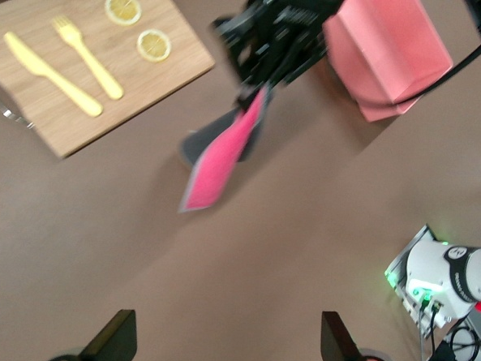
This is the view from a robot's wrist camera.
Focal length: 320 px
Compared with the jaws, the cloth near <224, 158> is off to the left.
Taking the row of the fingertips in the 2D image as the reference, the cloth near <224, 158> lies above it.
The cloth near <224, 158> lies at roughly 15 in from the camera.
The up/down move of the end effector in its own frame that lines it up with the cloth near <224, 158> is 4 in up.
